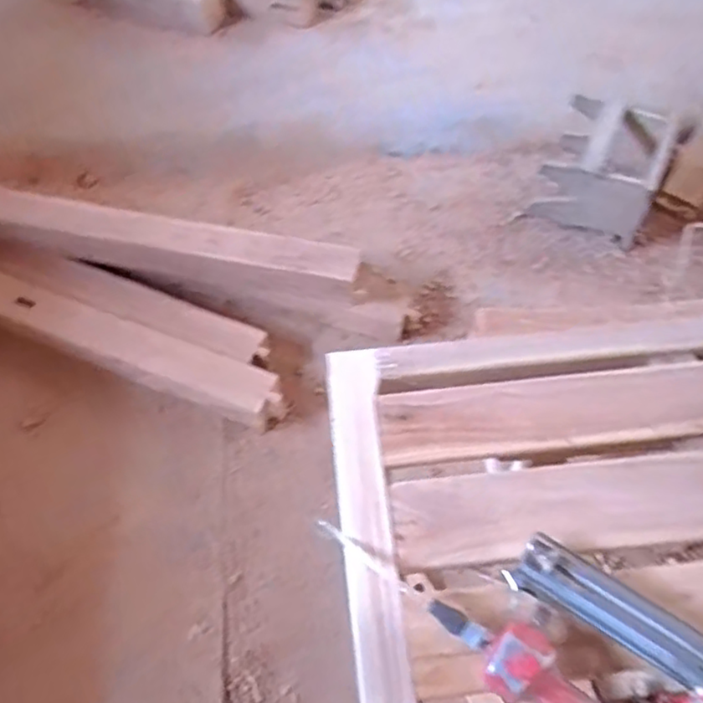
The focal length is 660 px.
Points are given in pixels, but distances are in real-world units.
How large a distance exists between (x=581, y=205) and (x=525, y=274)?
251 mm

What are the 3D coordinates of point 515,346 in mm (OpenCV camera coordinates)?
(233, -8, 932)

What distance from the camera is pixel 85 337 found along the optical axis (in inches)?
62.40

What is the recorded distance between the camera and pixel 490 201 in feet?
6.15

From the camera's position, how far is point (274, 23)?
225.5 cm

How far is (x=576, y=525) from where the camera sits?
2.618 feet

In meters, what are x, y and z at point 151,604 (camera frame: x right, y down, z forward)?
(-0.393, 0.496, 1.285)

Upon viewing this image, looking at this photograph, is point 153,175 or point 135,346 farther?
point 153,175

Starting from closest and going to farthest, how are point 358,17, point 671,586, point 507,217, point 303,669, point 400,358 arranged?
point 671,586, point 400,358, point 303,669, point 507,217, point 358,17

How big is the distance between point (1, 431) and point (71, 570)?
40.4 cm

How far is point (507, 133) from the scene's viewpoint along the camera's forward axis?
1.96m

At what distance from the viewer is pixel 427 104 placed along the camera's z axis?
6.648 ft

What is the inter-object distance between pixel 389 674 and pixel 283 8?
2.22 meters

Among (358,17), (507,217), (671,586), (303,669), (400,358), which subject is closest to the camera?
(671,586)

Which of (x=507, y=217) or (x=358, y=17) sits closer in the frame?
(x=507, y=217)

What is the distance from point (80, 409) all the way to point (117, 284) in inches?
13.45

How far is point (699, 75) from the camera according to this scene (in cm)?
200.1

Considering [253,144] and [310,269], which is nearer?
[310,269]

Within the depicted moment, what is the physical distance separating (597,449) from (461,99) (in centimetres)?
146.5

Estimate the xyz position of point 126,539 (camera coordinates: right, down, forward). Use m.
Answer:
(-0.468, 0.391, 1.364)

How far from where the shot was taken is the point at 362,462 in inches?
33.02

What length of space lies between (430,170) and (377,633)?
1515mm

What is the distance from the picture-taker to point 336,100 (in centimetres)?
206.5
